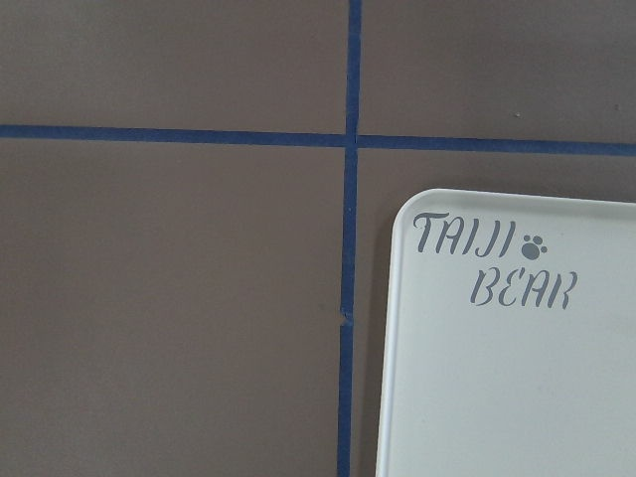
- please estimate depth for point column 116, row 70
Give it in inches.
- around 13.7 in
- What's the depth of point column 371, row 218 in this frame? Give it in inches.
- around 13.9 in
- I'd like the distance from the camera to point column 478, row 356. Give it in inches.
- around 13.9 in
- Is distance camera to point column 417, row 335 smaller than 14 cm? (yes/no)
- no
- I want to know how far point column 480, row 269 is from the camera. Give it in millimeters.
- around 353 mm
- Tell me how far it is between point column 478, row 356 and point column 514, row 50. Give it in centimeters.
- around 23.6 cm
